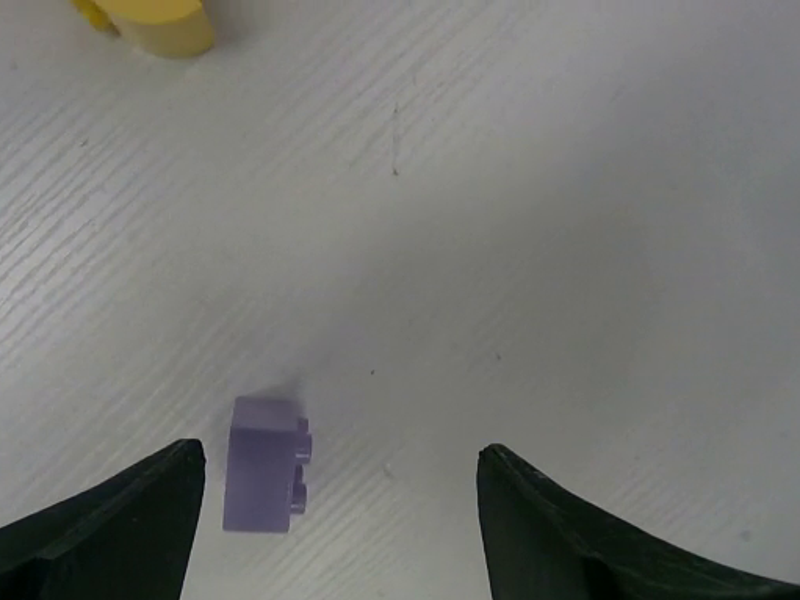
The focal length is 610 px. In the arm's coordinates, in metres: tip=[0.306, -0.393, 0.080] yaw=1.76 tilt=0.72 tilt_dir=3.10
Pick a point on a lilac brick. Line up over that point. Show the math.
Lilac brick: at (265, 466)
Going straight down, the gripper lands at: (311, 408)
Offset right in the picture ≈ -0.016 m
Offset up in the picture ≈ -0.009 m
Picture right, in the arm's axes = (cos(yaw), sin(yaw)) = (cos(1.76), sin(1.76)) = (-0.188, 0.982)
Picture up, in the arm's axes = (-sin(yaw), cos(yaw)) = (-0.982, -0.188)
Move = offset right × picture right + offset up × picture up = -0.016 × (-0.188, 0.982) + (-0.009) × (-0.982, -0.188) = (0.012, -0.014) m
New position = tip + move = (0.306, -0.393) + (0.012, -0.014) = (0.318, -0.407) m
Length of the move = √(0.012² + (-0.014)²) = 0.018 m
Lined up to begin with (within 0.02 m)? 0.018 < 0.02, so yes
